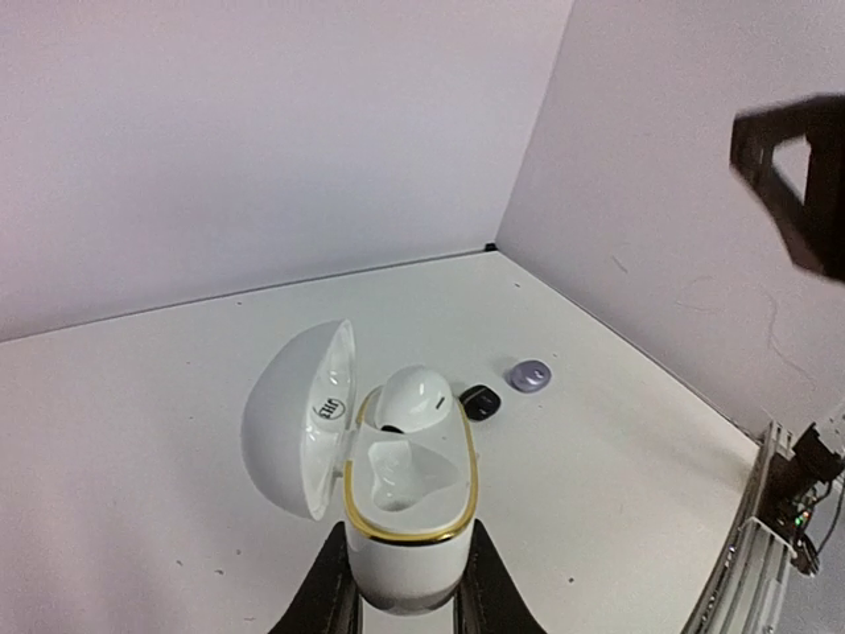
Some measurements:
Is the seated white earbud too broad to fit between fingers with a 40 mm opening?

No

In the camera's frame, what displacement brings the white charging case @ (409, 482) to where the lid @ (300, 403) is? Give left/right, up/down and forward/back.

Left 21 mm, then up 12 mm, then forward 10 mm

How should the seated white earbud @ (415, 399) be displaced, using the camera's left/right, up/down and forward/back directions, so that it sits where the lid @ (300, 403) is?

Left 22 mm, then down 0 mm, then back 5 mm

